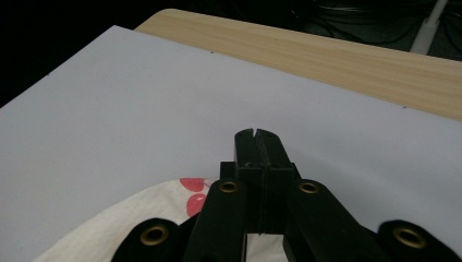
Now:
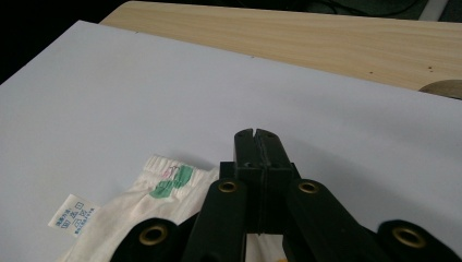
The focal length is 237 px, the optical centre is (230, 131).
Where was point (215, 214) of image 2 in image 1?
on the gripper
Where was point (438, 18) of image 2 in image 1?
[427, 51]
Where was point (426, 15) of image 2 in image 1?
[418, 49]
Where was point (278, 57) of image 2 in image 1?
[411, 105]
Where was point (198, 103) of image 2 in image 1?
[357, 163]
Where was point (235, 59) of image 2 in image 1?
[382, 108]
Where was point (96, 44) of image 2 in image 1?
[150, 59]
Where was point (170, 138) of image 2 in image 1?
hidden
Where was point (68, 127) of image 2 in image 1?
[150, 175]
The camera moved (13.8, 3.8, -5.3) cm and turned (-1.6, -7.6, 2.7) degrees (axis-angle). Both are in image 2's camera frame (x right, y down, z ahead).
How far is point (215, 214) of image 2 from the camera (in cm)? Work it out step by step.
Same point in image 1: it moves with the camera, so can't triangulate
Estimated depth ≈ 6.1 cm
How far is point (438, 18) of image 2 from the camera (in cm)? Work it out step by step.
Same point in image 1: (427, 51)
Lens distortion: small
Corrected for the turn = (427, 51) rotated by (1.6, 7.6, -2.7) degrees = (485, 21)
Parallax in x = 485 − 438 = 47 px
Pixels from centre = 485 − 230 = 255 px
Depth = (focal length × move right − pixels from centre × move ahead) ÷ parallax = (237 × 13.8 − 255 × (-5.3)) ÷ 47 = (3270.6 − (-1351.5)) ÷ 47 = 4622.1 ÷ 47 = 98.3 cm
